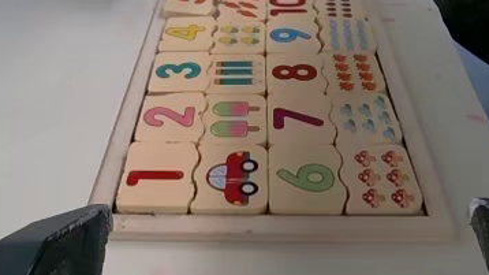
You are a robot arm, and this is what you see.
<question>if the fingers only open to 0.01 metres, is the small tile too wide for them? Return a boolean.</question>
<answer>True</answer>
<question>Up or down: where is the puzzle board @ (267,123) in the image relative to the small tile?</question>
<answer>Up</answer>
